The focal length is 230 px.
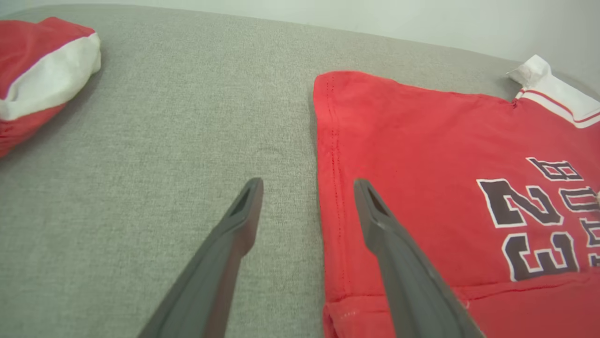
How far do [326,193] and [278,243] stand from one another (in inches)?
1.91

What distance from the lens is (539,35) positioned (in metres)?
0.53

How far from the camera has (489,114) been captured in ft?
0.82

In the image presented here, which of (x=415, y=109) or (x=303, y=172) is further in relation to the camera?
(x=415, y=109)

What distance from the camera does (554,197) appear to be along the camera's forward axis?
20.0 cm

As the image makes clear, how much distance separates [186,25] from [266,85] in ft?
0.49

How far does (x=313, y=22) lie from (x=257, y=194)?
50.6 cm

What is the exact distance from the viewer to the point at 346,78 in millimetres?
222

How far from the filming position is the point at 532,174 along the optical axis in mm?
211

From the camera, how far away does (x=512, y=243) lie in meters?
0.17

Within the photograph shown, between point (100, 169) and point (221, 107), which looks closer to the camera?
point (100, 169)

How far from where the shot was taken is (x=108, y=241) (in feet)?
0.43

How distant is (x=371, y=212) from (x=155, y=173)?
146 mm

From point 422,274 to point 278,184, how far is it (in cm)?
11.7

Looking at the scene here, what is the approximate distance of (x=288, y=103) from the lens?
0.683 ft

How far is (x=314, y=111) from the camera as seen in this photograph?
20.8 centimetres

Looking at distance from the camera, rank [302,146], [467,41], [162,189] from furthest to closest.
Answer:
1. [467,41]
2. [302,146]
3. [162,189]

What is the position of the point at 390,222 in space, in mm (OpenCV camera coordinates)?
(32, 15, 80)

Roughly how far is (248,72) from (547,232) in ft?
0.99

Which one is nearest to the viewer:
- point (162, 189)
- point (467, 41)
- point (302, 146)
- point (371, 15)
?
point (162, 189)

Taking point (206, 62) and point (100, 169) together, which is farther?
point (206, 62)

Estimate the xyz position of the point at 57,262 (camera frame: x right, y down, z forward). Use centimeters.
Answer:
(-14.0, 4.9, 12.3)

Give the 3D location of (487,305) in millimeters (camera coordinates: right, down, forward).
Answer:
(125, 85, 145)
